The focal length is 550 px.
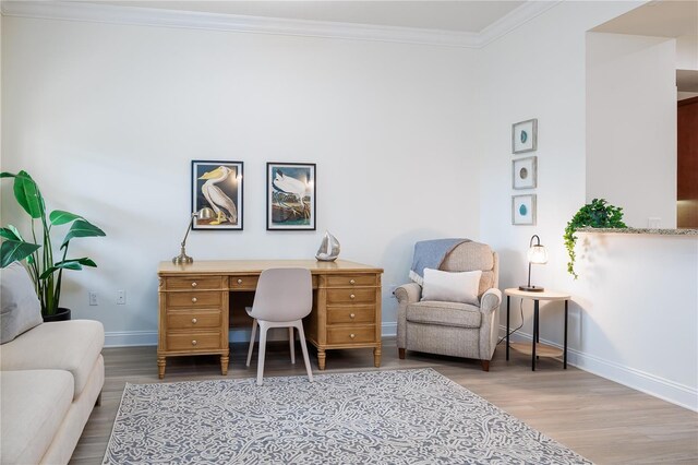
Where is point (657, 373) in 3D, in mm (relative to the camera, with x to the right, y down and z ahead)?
(1878, 861, 3381)

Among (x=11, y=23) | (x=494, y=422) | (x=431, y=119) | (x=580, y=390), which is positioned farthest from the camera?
(x=431, y=119)

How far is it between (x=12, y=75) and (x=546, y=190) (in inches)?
170

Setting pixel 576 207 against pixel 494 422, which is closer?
pixel 494 422

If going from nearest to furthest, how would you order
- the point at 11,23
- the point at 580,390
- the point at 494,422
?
the point at 494,422 → the point at 580,390 → the point at 11,23

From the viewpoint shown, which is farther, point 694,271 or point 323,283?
point 323,283

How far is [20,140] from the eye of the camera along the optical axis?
4.40m

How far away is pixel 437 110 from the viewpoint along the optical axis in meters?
5.27

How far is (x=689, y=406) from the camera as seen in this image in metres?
3.14

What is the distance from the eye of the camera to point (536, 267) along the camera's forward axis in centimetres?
452

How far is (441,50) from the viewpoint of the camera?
5258mm

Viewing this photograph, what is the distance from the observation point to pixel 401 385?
3531mm

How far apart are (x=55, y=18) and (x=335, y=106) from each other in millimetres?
2375

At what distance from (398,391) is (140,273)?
2461 millimetres

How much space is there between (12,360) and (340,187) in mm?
3139

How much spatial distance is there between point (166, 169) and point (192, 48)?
105 cm

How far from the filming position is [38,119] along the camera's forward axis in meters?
4.43

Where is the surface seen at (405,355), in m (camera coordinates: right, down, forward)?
(0.44, 0.96, 4.35)

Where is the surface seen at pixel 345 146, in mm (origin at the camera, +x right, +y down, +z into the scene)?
(-35, -776, 5027)

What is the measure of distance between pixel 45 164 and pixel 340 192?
2.44 m

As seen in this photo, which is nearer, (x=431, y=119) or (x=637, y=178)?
(x=637, y=178)

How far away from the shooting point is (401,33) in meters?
5.11

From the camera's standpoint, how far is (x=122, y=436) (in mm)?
2650
